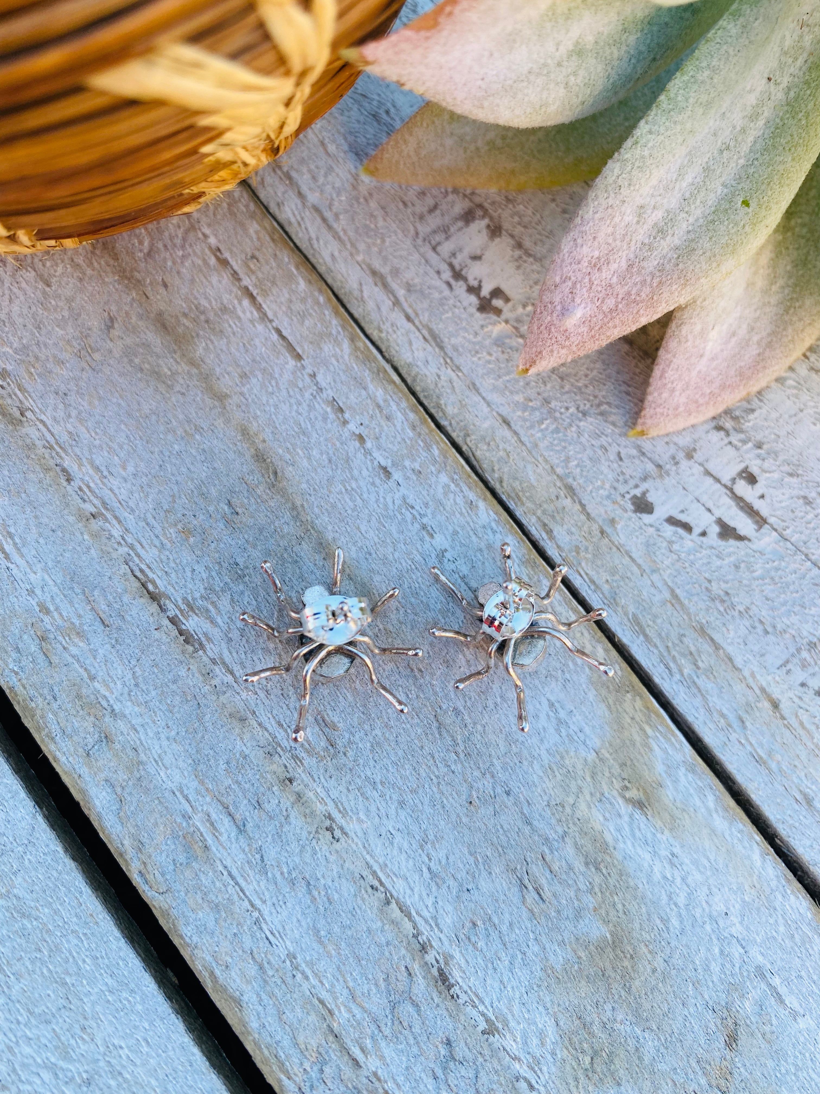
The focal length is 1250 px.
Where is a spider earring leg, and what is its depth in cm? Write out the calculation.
Pixel: (307, 692)
Edges: (294, 740), (318, 643)
Size in the image = √((318 − 294)² + (740 − 643)²) = 100 px
Real size ≈ 1.2 cm
Distance = focal length × real size / size in the image = 1250 × 1.2 / 100 = 15.0 cm
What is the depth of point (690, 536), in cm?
16.6
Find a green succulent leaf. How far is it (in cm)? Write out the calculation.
Pixel: (508, 147)
Edges: (362, 168), (651, 105)
Size in the image = √((651 − 362)² + (168 − 105)²) = 296 px
Real size ≈ 3.6 cm
Distance = focal length × real size / size in the image = 1250 × 3.6 / 296 = 15.2 cm
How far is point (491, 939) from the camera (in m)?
0.155
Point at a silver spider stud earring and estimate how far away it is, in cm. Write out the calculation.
Pixel: (327, 637)
Edges: (263, 569), (406, 711)
Size in the image = √((406 − 263)² + (711 − 569)²) = 202 px
Real size ≈ 2.4 cm
Distance = focal length × real size / size in the image = 1250 × 2.4 / 202 = 14.9 cm
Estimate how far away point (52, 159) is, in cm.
12.1
